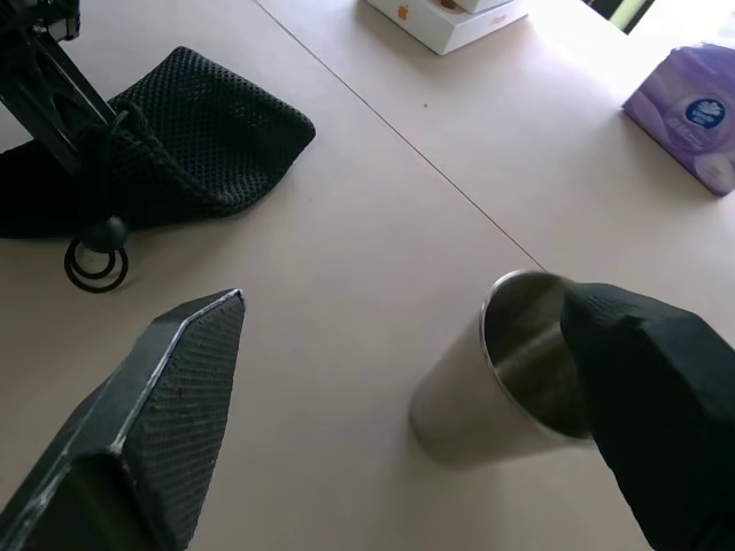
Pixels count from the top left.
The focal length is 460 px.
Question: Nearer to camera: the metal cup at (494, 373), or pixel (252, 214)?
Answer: The metal cup at (494, 373).

